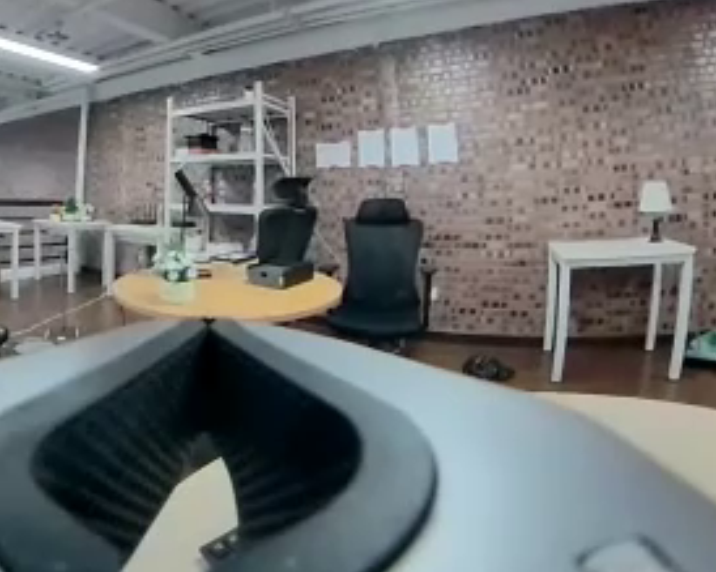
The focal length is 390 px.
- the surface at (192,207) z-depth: 179 cm
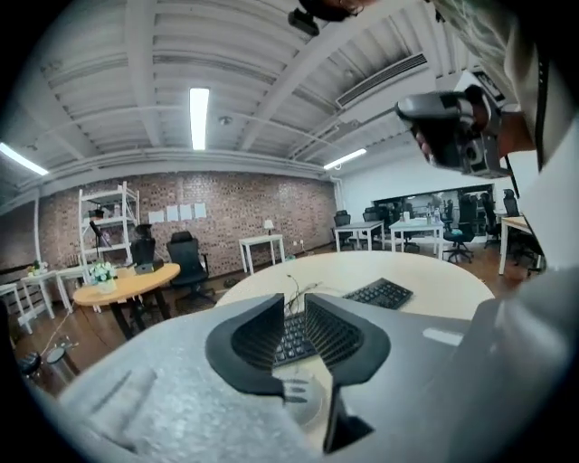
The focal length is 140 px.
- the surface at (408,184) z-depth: 307 cm
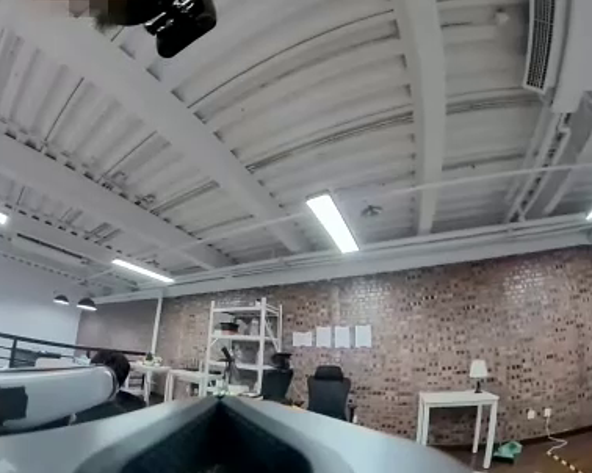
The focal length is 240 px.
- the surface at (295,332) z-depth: 349 cm
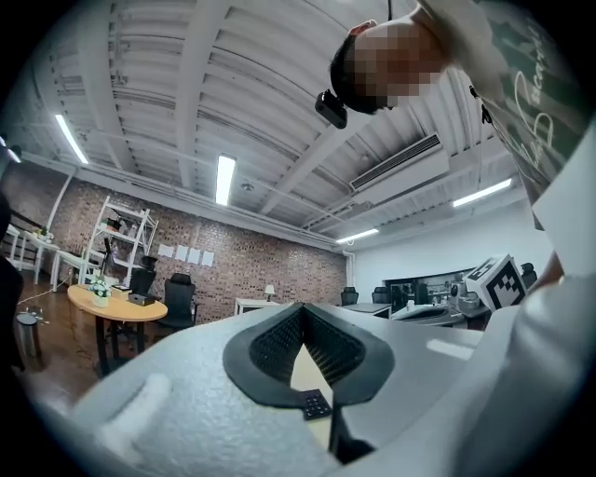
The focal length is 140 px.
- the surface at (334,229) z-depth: 438 cm
